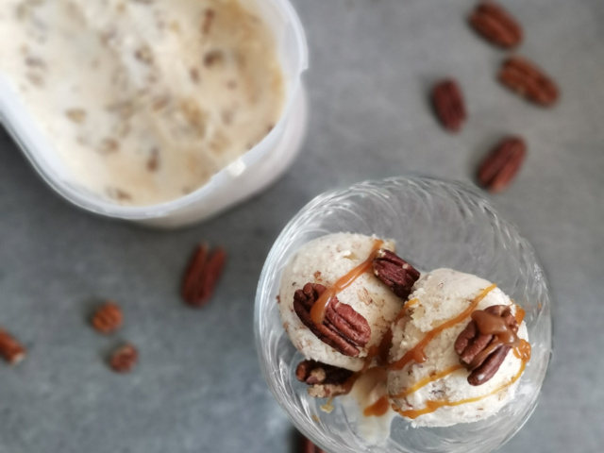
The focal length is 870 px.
Say the depth of the scoop of ice cream at (441, 363). In cm, please. Format: JSON
Answer:
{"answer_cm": 29.0}
Tell me how far it is between the pecan half at (484, 346) and the scoop of ice cream at (441, 363). In cm, please. Format: JSON
Answer:
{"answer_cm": 1.7}
In this picture, how far from the camera is the pecan half at (484, 346) in cm? Format: JSON
Answer:
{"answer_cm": 28.1}
Tell me the distance between the camera and the spot at (405, 81). In cm, please. Format: JSON
Answer:
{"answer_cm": 40.9}
